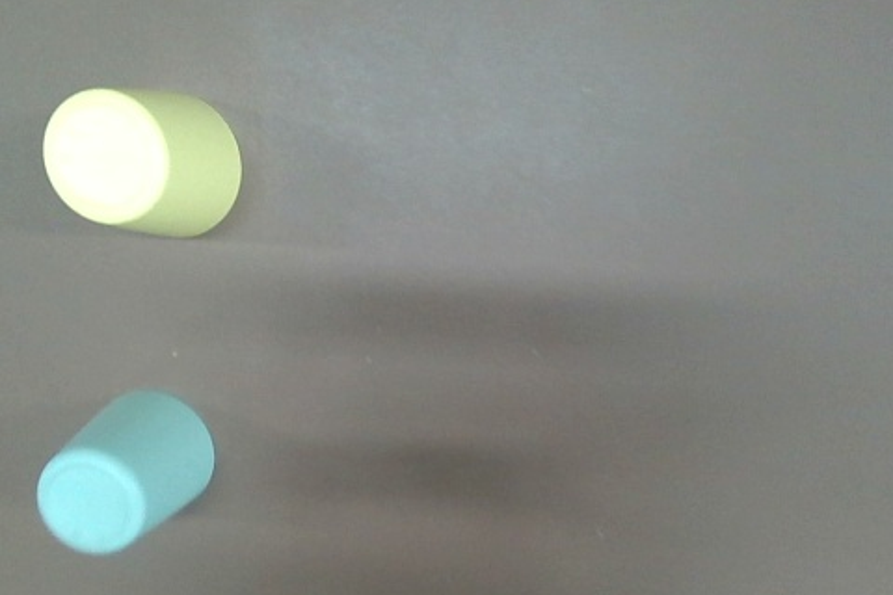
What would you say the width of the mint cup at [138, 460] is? About 6.3 centimeters across.
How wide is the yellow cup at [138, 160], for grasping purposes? 6.2 centimeters wide.
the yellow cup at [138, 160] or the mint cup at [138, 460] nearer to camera That would be the yellow cup.
